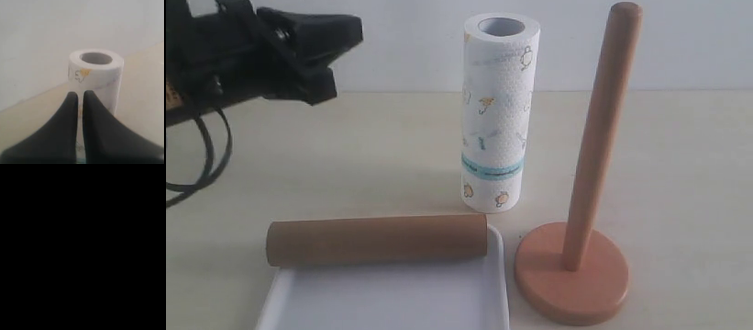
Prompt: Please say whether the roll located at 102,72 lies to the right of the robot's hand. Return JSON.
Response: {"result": true}

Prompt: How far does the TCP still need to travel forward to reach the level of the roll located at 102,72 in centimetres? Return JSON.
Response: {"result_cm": 12.3}

